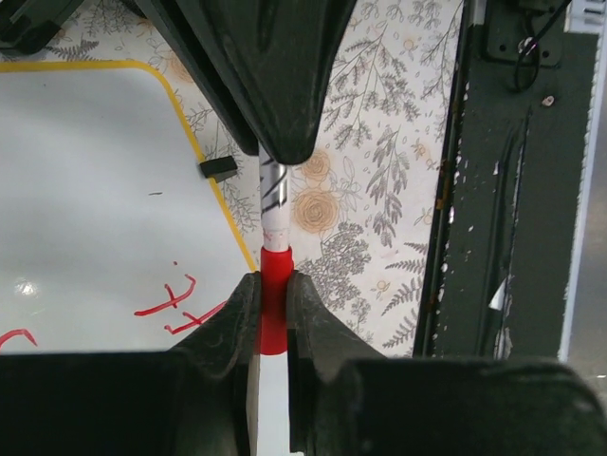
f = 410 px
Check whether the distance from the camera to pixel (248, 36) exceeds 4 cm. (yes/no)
yes
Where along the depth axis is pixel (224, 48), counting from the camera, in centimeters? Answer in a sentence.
Looking through the camera, pixel (224, 48) is about 9.6 cm away.
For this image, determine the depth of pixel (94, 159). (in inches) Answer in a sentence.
Looking through the camera, pixel (94, 159) is about 10.4 in away.
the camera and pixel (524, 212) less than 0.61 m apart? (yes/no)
yes
